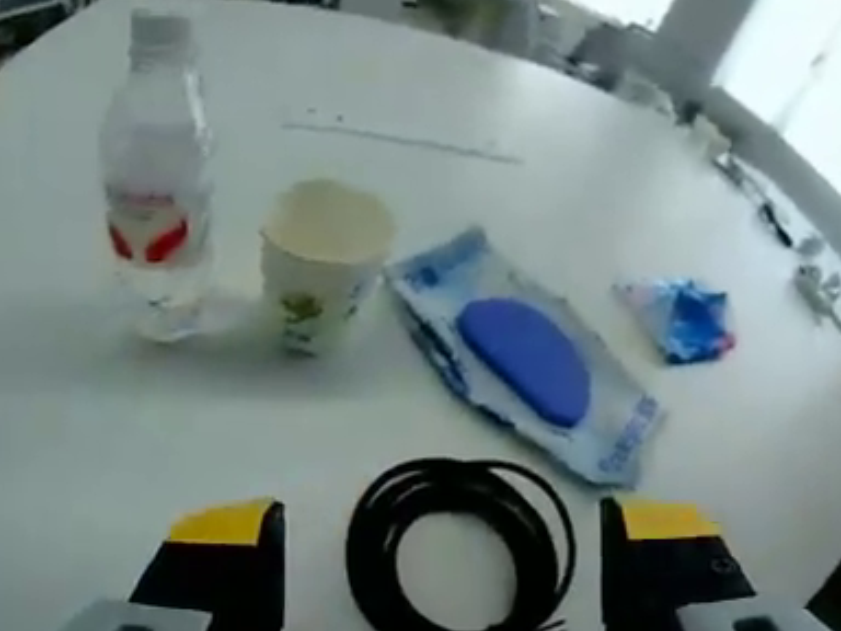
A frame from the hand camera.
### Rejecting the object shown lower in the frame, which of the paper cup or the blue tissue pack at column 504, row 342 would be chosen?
the paper cup

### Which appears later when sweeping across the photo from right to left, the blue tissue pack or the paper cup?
the paper cup

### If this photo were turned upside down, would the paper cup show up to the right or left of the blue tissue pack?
right

